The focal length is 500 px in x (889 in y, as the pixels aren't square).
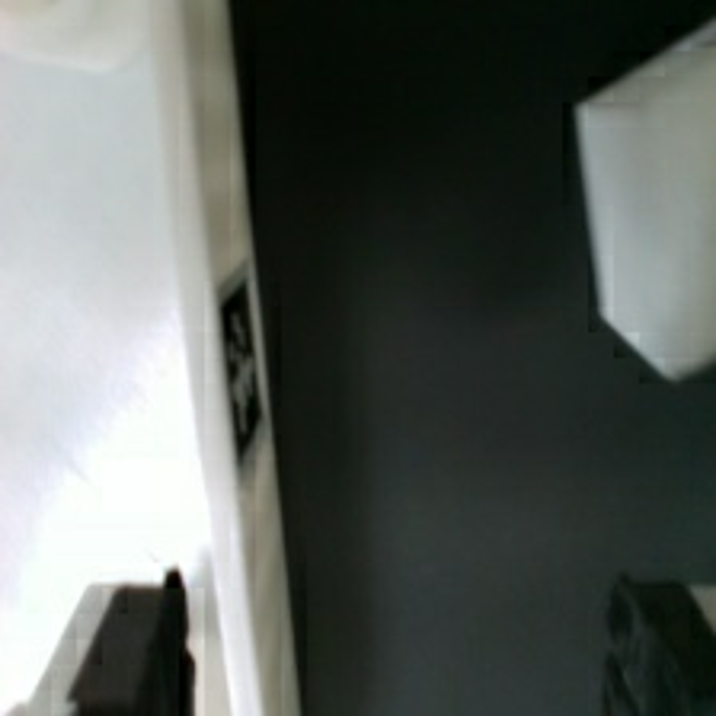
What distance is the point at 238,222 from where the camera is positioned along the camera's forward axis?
0.109 m

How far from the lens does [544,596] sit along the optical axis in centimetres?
13.3

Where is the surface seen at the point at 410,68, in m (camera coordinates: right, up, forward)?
(0.011, 0.036, 0.114)

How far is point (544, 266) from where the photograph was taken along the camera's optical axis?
12.0cm

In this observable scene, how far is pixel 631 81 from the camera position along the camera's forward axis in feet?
0.355

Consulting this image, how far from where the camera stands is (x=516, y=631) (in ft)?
0.442

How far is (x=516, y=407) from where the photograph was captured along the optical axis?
12.5 cm

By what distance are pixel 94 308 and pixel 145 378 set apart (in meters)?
0.015

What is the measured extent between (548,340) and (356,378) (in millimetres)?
47

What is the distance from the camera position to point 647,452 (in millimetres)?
126

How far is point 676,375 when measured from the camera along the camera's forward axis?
123mm

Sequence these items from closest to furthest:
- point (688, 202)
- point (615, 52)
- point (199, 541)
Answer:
point (688, 202), point (615, 52), point (199, 541)

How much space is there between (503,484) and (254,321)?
0.066 meters

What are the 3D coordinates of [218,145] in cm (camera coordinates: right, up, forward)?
(-2.8, 2.3, 10.0)

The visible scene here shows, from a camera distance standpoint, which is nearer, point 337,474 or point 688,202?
point 688,202

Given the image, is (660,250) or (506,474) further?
(506,474)

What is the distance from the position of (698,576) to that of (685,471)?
0.018 meters

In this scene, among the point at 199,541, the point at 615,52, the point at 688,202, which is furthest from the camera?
the point at 199,541

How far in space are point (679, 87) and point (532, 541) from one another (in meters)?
0.070

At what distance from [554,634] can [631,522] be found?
0.026m

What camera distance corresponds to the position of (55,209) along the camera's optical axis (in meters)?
0.120

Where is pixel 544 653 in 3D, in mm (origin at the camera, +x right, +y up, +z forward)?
(49, -45, 136)
